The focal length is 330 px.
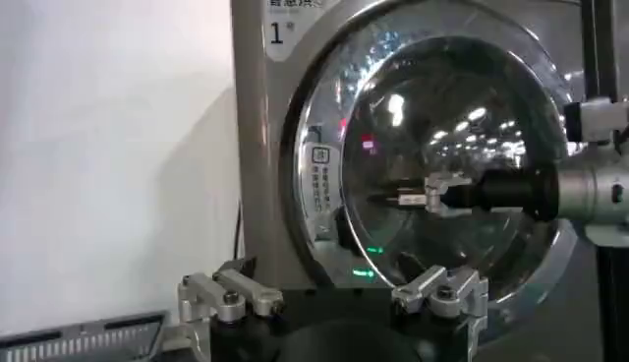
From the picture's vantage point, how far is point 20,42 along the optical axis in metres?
0.998

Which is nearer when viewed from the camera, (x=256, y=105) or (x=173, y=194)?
(x=256, y=105)

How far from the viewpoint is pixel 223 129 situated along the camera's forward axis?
114.5 centimetres

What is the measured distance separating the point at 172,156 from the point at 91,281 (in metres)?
0.467

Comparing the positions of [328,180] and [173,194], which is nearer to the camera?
[328,180]

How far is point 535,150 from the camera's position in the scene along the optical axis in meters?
0.572

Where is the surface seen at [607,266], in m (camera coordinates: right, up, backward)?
(0.569, -0.157, -0.627)

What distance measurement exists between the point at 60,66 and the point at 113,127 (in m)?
0.241

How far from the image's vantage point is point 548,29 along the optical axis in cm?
58.9

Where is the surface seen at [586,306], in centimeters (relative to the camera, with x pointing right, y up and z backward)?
(52.5, -23.5, -62.5)

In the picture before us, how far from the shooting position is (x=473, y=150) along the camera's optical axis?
1.821ft

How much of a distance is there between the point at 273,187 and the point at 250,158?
0.055 meters

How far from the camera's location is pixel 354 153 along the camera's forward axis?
1.666 feet

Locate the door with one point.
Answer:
(462, 167)

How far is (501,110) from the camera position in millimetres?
572

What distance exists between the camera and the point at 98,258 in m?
1.029

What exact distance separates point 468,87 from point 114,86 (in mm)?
1063
